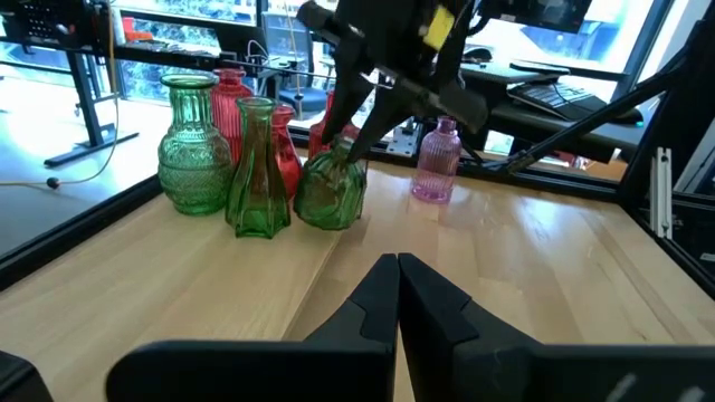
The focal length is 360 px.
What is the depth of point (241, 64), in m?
1.875
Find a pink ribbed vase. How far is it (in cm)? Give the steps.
Position in the image: (440, 150)
Opposite edges: (421, 155), (458, 164)
Size in the image = √((458 - 421)² + (164 - 155)²) = 38 px
Physical size ≈ 5.7 cm
Depth = focal length · physical size / size in the image = 360 · 5.7 / 38 = 54.0 cm
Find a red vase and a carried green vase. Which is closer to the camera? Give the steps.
Red vase: at (284, 150), depth ≈ 40.6 cm
Carried green vase: at (329, 199), depth ≈ 34.4 cm
Depths: 34.4 < 40.6
Closer to the camera: carried green vase
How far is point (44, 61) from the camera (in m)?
2.838
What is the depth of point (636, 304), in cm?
39.9
